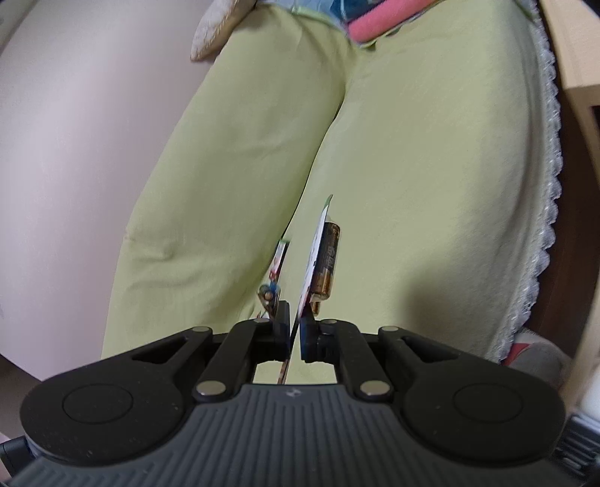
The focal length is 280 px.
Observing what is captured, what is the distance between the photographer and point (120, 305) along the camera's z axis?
2.414 feet

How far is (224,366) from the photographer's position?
0.067 metres

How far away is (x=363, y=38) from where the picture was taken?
68.9 cm

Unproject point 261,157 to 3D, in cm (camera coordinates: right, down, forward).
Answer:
(-10.3, -26.1, 79.5)

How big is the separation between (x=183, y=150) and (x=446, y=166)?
68.7 cm

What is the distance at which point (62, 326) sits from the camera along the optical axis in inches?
31.57

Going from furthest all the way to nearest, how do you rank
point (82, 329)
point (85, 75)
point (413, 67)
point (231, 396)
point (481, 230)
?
1. point (82, 329)
2. point (85, 75)
3. point (413, 67)
4. point (481, 230)
5. point (231, 396)

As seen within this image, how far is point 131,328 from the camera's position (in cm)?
73.8

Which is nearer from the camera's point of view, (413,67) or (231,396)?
(231,396)

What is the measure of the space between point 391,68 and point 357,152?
0.250m

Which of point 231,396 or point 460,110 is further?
point 460,110

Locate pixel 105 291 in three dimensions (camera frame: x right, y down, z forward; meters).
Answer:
(-0.695, 0.161, 0.851)

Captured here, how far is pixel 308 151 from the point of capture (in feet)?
2.671

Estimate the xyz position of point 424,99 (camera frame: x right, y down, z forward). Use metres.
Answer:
(0.222, -0.257, 0.405)

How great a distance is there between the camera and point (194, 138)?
0.737 metres

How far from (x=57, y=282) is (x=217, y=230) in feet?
2.271

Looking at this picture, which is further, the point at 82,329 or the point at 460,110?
the point at 82,329

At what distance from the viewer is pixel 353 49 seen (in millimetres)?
780

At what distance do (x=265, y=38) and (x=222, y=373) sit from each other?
925 millimetres

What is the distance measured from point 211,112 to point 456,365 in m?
0.843

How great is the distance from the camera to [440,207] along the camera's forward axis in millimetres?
328

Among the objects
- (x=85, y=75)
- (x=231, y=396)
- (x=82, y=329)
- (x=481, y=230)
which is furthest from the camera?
(x=82, y=329)

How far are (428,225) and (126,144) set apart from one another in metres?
0.936
